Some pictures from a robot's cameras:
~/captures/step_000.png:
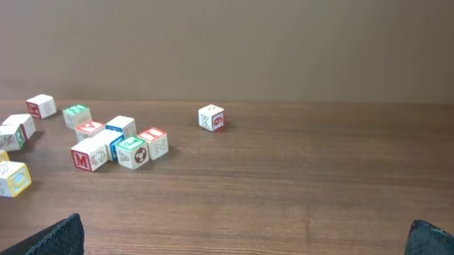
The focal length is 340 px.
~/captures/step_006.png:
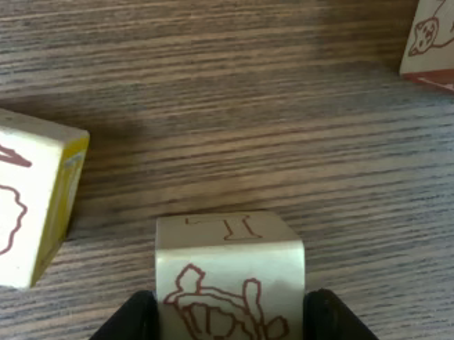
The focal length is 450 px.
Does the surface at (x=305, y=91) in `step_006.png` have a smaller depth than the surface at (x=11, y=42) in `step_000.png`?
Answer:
yes
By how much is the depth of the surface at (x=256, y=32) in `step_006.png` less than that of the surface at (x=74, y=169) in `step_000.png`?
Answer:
33.2 cm
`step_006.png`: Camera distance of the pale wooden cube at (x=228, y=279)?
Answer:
9.1 cm
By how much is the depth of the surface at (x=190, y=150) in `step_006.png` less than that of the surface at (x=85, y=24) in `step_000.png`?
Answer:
47.6 cm
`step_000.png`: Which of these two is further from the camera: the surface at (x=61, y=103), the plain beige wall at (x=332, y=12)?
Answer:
the surface at (x=61, y=103)
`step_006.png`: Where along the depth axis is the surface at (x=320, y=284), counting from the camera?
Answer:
12.7 cm
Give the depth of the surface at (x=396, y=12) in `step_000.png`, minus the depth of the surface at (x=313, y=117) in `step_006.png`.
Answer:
42.8 cm
